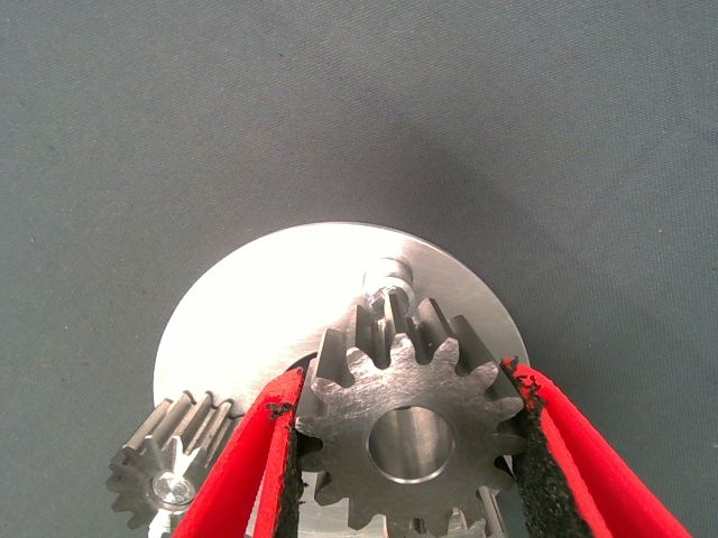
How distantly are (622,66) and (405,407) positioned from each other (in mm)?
127

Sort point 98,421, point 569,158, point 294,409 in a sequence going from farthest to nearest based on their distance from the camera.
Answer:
point 98,421
point 569,158
point 294,409

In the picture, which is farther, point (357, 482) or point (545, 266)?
point (545, 266)

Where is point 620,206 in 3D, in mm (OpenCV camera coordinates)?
(86, -19, 144)

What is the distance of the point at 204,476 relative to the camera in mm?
131

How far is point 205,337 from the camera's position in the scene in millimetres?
148

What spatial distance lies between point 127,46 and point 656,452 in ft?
0.781

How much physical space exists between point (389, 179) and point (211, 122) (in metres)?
0.060

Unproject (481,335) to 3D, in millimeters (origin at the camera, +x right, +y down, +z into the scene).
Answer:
(40, 25, 150)

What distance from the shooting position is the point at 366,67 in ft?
0.436

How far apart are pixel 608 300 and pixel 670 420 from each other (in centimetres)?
5.8

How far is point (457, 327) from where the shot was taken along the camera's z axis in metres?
0.087

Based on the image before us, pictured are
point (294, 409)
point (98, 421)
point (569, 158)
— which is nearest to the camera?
point (294, 409)

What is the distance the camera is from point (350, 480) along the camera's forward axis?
3.09 inches

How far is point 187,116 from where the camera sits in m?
0.136

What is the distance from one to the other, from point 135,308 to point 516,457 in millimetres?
134

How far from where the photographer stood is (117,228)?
0.146 meters

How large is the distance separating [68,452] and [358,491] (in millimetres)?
152

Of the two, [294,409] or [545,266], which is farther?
[545,266]

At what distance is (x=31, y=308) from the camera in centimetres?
15.4

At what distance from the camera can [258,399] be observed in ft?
0.262

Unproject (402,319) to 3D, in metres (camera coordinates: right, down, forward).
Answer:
(0.007, 0.011, 0.079)

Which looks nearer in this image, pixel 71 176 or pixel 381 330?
pixel 381 330
